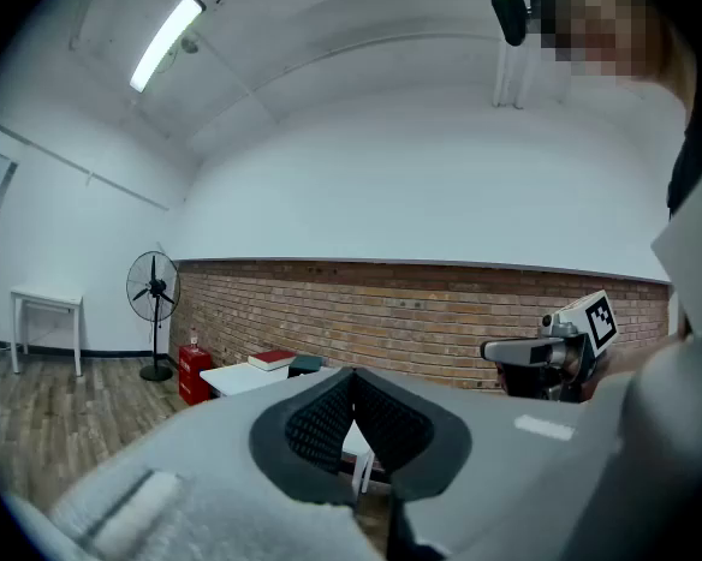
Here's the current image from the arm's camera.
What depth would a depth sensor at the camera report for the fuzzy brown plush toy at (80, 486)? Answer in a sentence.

I don't see the fuzzy brown plush toy anywhere in the frame.

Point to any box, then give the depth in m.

(308, 364), 0.909 metres

